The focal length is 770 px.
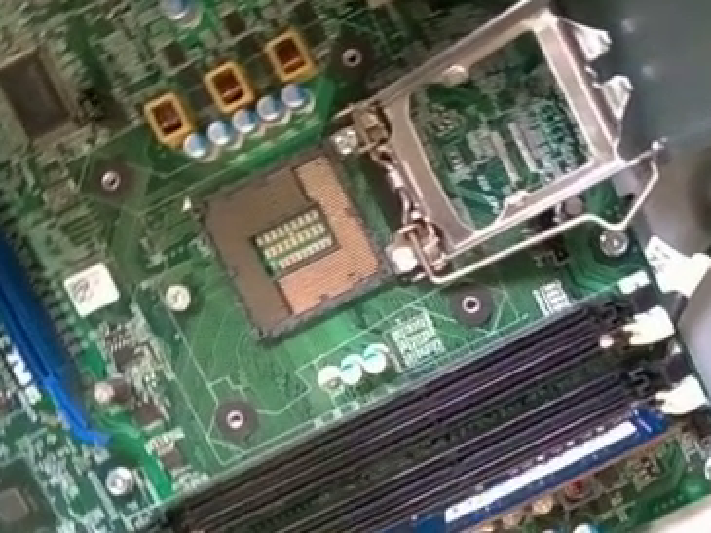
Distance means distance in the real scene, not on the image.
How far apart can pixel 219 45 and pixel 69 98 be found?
4.4 cm

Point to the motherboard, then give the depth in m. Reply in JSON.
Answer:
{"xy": [110, 321], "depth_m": 0.227}

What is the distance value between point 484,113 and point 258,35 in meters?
0.065

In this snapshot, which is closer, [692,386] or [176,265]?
[692,386]

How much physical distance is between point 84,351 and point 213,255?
1.85 inches

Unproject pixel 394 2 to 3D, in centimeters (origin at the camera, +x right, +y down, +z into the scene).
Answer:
(1.1, -7.1, 21.7)

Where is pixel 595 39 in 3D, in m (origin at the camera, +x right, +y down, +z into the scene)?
(0.057, -0.054, 0.184)

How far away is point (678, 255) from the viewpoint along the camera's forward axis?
0.215m

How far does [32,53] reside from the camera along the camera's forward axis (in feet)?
0.745

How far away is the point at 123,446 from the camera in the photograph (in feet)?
0.745

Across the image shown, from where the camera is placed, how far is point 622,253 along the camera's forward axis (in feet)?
0.688

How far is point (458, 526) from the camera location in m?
0.189

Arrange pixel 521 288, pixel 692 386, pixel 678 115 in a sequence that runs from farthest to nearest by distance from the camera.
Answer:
pixel 521 288, pixel 692 386, pixel 678 115

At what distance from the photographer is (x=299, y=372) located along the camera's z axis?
221 mm

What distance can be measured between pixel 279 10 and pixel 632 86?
0.319 feet

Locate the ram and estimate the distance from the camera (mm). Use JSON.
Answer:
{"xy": [462, 506], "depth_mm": 196}

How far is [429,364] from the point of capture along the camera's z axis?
0.711 feet

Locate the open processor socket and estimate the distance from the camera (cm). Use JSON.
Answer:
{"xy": [285, 236], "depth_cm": 22.0}

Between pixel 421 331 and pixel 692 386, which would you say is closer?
pixel 692 386

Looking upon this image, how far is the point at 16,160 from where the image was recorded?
230mm
